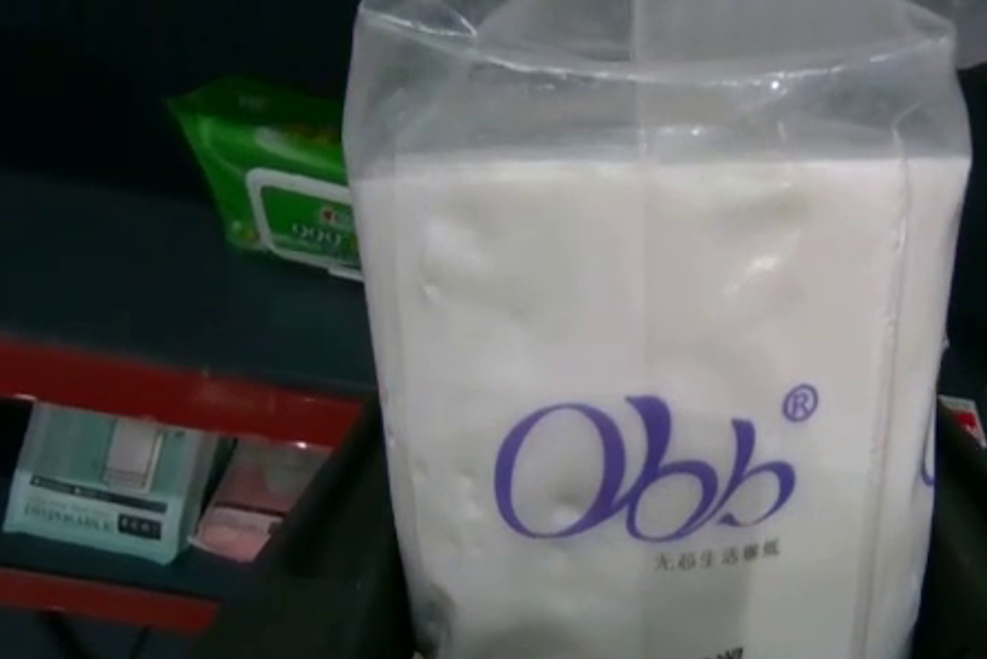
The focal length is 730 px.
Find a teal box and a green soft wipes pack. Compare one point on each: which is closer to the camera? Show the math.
Teal box: at (111, 472), depth ≈ 75.0 cm
Green soft wipes pack: at (258, 126), depth ≈ 42.7 cm
Compare the depths: 42.7 < 75.0
Answer: green soft wipes pack
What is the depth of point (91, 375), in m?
0.44
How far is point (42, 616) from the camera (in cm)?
101.9
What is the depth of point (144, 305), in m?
0.46
